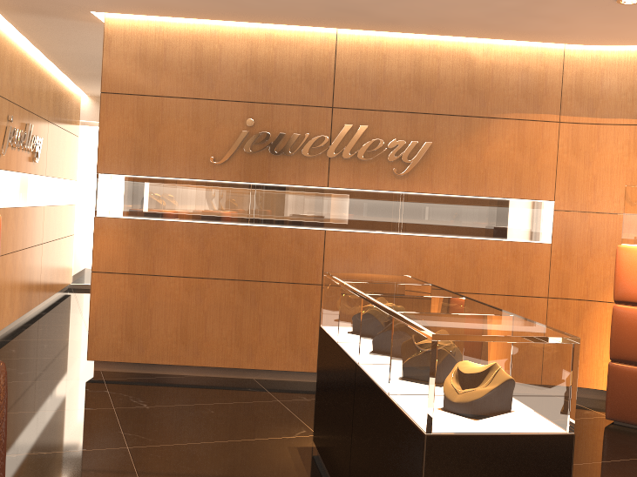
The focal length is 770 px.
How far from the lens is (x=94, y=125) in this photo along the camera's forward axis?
13507 millimetres

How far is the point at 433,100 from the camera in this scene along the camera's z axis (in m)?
7.17

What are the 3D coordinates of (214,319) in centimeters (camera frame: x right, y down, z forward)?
(-97, 75, 732)

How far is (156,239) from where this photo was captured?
7.31 meters

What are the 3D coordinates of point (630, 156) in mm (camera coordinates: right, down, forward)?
(2889, -763, 6986)

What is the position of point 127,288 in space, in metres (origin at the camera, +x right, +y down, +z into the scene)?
(-1.77, 0.47, 7.33)

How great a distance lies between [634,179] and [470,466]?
4.92 meters

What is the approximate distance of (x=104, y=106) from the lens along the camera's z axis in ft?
23.9

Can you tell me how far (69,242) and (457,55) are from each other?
817 centimetres

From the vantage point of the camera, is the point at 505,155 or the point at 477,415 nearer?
the point at 477,415

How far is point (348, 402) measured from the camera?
13.9 ft

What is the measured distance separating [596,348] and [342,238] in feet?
8.57

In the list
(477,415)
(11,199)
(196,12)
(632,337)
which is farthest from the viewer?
(11,199)

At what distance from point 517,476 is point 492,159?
4.66 m

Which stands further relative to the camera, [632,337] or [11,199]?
[11,199]

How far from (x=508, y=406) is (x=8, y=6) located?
6192 millimetres

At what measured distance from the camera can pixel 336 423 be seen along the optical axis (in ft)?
14.9

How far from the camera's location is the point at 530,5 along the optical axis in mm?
5833

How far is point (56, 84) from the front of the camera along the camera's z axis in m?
11.1

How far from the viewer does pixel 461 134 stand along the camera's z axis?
7177mm

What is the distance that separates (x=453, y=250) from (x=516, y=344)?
4373 mm

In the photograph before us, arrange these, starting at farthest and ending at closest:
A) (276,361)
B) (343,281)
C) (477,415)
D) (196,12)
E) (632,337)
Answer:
(276,361), (196,12), (632,337), (343,281), (477,415)

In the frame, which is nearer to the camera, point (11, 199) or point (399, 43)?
point (399, 43)
